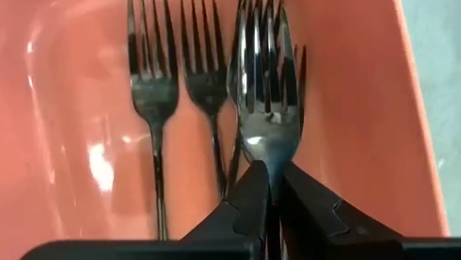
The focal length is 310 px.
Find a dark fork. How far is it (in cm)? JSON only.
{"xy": [204, 73], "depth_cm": 16.5}
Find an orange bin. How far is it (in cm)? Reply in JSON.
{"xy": [51, 170], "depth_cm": 15.4}
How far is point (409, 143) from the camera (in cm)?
11.9
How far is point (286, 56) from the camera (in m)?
0.126
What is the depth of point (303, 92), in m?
0.173
